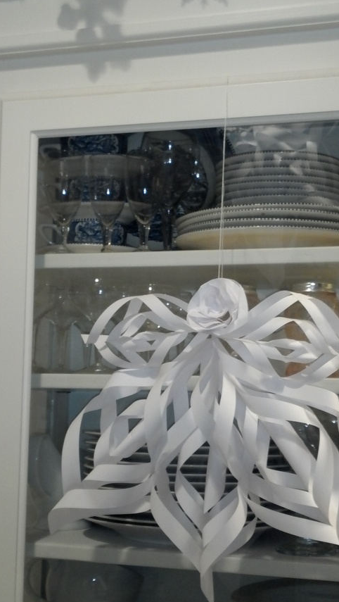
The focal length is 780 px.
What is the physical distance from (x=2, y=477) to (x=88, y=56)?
1.87 ft

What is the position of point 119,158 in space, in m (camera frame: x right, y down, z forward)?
(-0.07, -0.19, 1.05)

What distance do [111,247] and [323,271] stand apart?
0.28 m

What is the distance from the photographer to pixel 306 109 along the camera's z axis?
0.96 metres

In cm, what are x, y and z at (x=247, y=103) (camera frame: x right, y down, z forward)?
(10, -25, 99)

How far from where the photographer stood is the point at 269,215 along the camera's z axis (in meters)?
0.97

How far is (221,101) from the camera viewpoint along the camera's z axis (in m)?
1.00

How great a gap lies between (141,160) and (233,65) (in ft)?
0.55

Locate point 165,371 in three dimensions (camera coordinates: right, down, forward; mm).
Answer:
(-5, 86, 949)

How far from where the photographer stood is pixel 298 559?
3.02 ft

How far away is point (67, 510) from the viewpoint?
0.96 m

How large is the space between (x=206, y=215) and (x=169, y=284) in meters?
0.10

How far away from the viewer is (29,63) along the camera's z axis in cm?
108

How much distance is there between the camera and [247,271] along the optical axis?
973 millimetres

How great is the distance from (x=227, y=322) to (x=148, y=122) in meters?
0.29

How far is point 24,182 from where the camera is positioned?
1.06 metres

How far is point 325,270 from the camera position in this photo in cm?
96

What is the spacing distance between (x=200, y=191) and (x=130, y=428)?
0.32 metres
